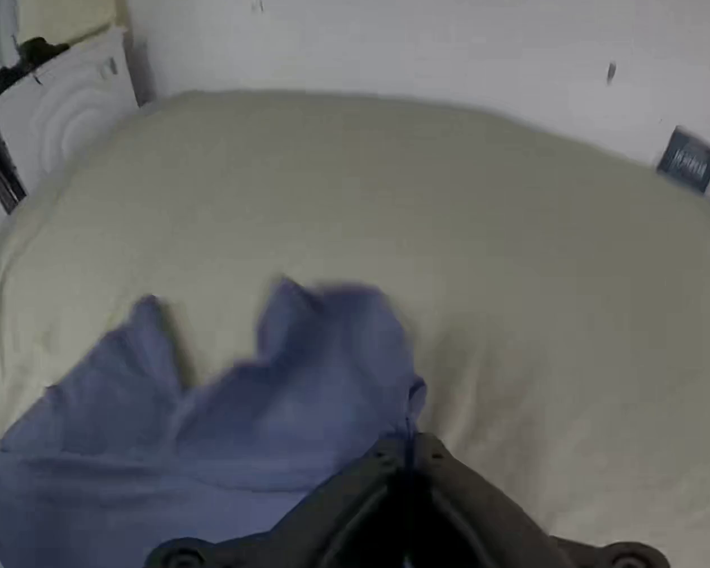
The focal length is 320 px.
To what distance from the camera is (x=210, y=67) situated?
86.0cm

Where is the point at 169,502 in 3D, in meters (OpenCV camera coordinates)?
(-0.150, 0.160, 0.184)

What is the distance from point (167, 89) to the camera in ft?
3.170

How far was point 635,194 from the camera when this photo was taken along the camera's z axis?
1.310 ft

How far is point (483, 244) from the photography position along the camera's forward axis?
0.317 meters

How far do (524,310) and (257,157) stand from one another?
0.440 metres

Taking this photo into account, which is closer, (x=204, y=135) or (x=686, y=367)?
(x=686, y=367)

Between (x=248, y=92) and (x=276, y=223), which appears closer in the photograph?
(x=276, y=223)

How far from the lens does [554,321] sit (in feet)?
0.811

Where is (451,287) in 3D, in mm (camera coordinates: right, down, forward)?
(87, 3, 280)

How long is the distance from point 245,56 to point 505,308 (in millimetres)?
1023

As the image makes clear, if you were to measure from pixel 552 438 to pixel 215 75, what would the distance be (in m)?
1.235

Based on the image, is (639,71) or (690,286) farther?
(639,71)

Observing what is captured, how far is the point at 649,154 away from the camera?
1.836 feet

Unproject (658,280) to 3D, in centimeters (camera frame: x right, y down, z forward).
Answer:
(36.1, -0.9, 26.5)

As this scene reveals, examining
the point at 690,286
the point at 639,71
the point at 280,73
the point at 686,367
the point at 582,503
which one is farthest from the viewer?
the point at 280,73

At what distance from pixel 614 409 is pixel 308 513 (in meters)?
0.256

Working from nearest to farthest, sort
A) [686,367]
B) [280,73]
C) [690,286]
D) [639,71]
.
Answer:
1. [686,367]
2. [690,286]
3. [639,71]
4. [280,73]

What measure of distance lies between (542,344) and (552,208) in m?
0.223

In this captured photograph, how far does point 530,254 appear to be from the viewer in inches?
11.95

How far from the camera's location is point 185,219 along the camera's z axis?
37.7cm

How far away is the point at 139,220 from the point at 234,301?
0.244 meters

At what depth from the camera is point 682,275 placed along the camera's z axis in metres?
0.266
